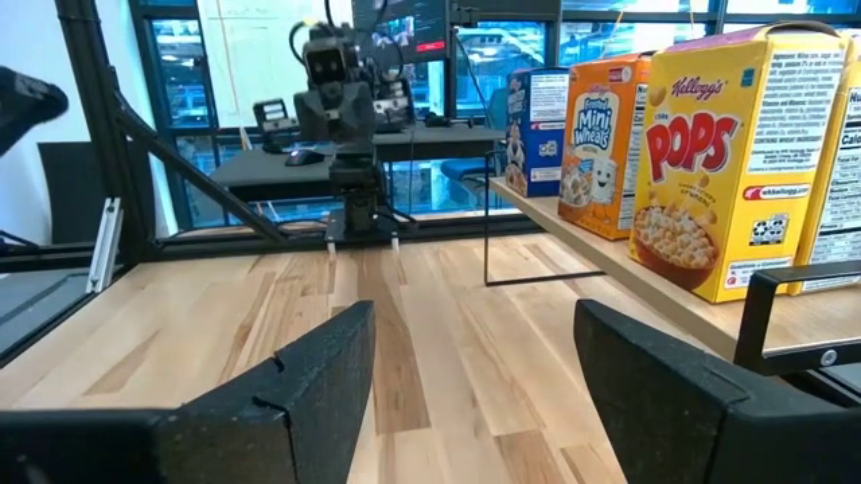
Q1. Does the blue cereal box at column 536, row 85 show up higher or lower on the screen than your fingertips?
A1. higher

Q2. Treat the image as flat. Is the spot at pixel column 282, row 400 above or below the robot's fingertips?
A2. below

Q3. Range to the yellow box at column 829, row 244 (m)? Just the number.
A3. 0.197

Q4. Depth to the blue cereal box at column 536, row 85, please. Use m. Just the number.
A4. 0.401

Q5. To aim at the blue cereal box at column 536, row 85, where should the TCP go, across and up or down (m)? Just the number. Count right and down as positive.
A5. 0.078, -0.051

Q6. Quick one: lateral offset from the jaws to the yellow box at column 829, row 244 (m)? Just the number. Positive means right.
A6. 0.167

